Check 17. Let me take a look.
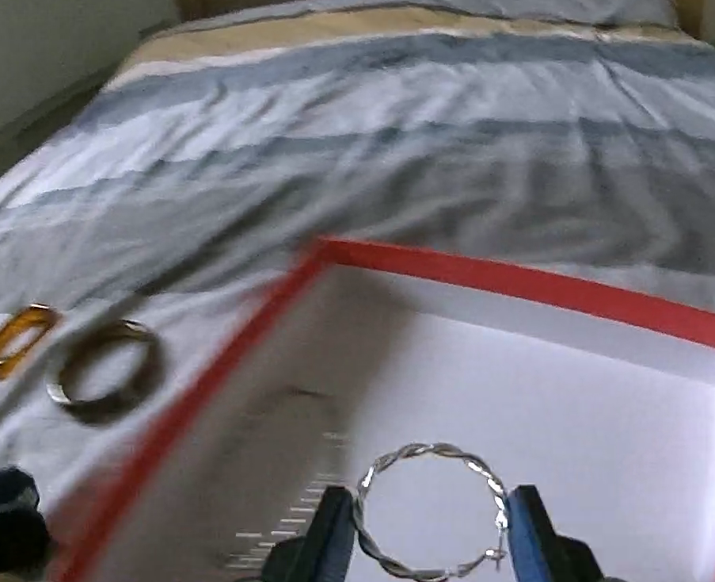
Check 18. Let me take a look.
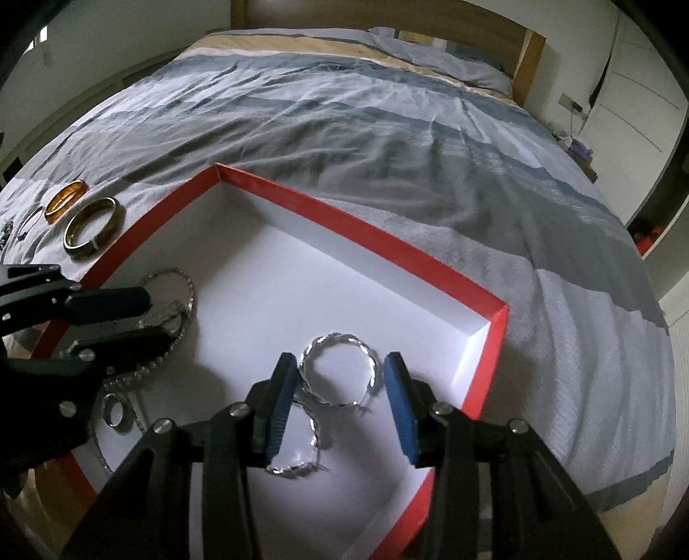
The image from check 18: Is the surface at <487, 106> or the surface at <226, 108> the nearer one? The surface at <226, 108>.
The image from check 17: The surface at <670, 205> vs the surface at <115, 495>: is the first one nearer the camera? No.
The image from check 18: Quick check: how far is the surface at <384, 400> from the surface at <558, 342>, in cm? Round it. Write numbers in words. Fourteen centimetres.
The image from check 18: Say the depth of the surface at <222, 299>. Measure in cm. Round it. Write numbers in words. Fourteen centimetres.
